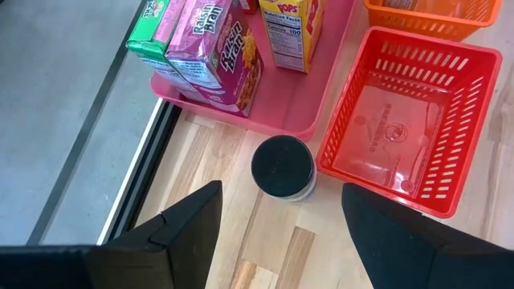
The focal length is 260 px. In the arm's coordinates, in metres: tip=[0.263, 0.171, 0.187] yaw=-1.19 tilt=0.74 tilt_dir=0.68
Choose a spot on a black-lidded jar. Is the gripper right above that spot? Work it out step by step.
Black-lidded jar: pixel (283, 161)
Spot straight below the gripper: (314, 221)
Gap right in the picture: about -0.011 m
Gap up in the picture: about 0.034 m
Picture right, in the arm's axes = (cos(yaw), sin(yaw)) = (cos(-1.19), sin(-1.19)) = (0.372, -0.928)
Picture up, in the arm's axes = (-sin(yaw), cos(yaw)) = (0.928, 0.372)
Move = gap right * picture right + gap up * picture up = -0.011 * (0.372, -0.928) + 0.034 * (0.928, 0.372) = (0.027, 0.023) m
Target = tip + move = (0.263, 0.171) + (0.027, 0.023) = (0.290, 0.194) m
Distance to move = sqrt(0.027^2 + 0.023^2) = 0.035 m
Lined up (within 0.02 m)? 0.035 >= 0.02, so no
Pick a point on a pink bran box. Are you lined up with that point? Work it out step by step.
Pink bran box: pixel (213, 54)
Spot straight below the gripper: (314, 221)
Gap right in the picture: about -0.063 m
Gap up in the picture: about 0.123 m
Picture right, in the arm's axes = (cos(yaw), sin(yaw)) = (cos(-1.19), sin(-1.19)) = (0.372, -0.928)
Picture up, in the arm's axes = (-sin(yaw), cos(yaw)) = (0.928, 0.372)
Move = gap right * picture right + gap up * picture up = -0.063 * (0.372, -0.928) + 0.123 * (0.928, 0.372) = (0.091, 0.104) m
Target = tip + move = (0.263, 0.171) + (0.091, 0.104) = (0.354, 0.275) m
Distance to move = sqrt(0.091^2 + 0.104^2) = 0.138 m
Lined up (within 0.02 m)? 0.138 >= 0.02, so no
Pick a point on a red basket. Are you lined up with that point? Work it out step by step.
Red basket: pixel (398, 144)
Spot straight below the gripper: (314, 221)
Gap right in the picture: about 0.092 m
Gap up in the picture: about 0.075 m
Picture right, in the arm's axes = (cos(yaw), sin(yaw)) = (cos(-1.19), sin(-1.19)) = (0.372, -0.928)
Picture up, in the arm's axes = (-sin(yaw), cos(yaw)) = (0.928, 0.372)
Move = gap right * picture right + gap up * picture up = 0.092 * (0.372, -0.928) + 0.075 * (0.928, 0.372) = (0.104, -0.057) m
Target = tip + move = (0.263, 0.171) + (0.104, -0.057) = (0.367, 0.114) m
Distance to move = sqrt(0.104^2 + (-0.057)^2) = 0.119 m
Lined up (within 0.02 m)? 0.119 >= 0.02, so no
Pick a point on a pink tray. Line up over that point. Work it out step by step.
Pink tray: pixel (291, 91)
Spot straight below the gripper: (314, 221)
Gap right in the picture: about -0.015 m
Gap up in the picture: about 0.150 m
Picture right, in the arm's axes = (cos(yaw), sin(yaw)) = (cos(-1.19), sin(-1.19)) = (0.372, -0.928)
Picture up, in the arm's axes = (-sin(yaw), cos(yaw)) = (0.928, 0.372)
Move = gap right * picture right + gap up * picture up = -0.015 * (0.372, -0.928) + 0.150 * (0.928, 0.372) = (0.134, 0.070) m
Target = tip + move = (0.263, 0.171) + (0.134, 0.070) = (0.397, 0.241) m
Distance to move = sqrt(0.134^2 + 0.070^2) = 0.151 m
Lined up already (within 0.02 m)? 0.151 >= 0.02, so no
